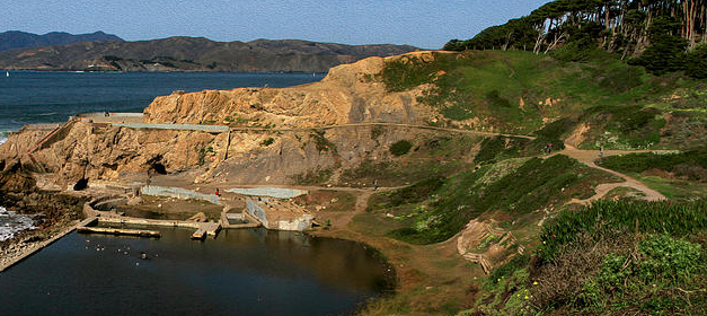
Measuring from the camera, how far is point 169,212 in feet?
172

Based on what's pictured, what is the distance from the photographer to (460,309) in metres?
28.1

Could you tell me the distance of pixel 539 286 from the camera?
755 inches

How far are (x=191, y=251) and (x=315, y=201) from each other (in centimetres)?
1475

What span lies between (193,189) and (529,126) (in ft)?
124

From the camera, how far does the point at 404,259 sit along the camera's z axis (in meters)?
38.9

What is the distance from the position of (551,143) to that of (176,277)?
33667 millimetres

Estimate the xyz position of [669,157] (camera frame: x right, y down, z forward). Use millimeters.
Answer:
(20783, -23, 37756)

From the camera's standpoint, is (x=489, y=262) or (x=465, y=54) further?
(x=465, y=54)

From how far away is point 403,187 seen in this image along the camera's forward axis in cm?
5567

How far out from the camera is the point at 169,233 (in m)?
46.8

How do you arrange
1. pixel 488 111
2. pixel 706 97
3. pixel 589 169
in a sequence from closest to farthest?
pixel 589 169
pixel 706 97
pixel 488 111

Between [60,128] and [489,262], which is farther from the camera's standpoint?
[60,128]

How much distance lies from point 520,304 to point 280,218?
96.4ft

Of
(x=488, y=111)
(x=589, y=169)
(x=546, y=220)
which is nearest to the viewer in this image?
(x=546, y=220)

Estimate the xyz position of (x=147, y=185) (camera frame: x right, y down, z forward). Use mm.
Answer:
(-21588, 2896, 58526)

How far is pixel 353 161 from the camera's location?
62270 millimetres

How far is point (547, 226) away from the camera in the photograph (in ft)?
86.6

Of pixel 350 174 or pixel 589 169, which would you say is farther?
pixel 350 174

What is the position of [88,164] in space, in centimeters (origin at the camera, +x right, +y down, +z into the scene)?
(-2930, 69, 6177)

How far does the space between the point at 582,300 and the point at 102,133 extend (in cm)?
5826

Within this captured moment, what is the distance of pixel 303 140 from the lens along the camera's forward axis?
6359 centimetres

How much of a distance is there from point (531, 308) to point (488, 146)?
4439 cm
